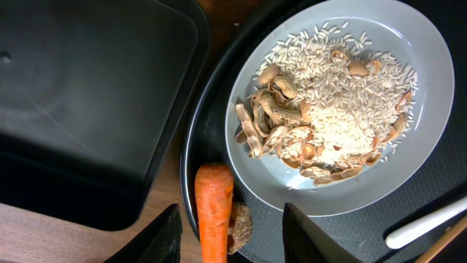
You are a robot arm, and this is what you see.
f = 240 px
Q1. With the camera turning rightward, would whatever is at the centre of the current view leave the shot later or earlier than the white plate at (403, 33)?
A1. earlier

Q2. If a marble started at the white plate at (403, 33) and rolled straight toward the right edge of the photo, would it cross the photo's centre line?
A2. no

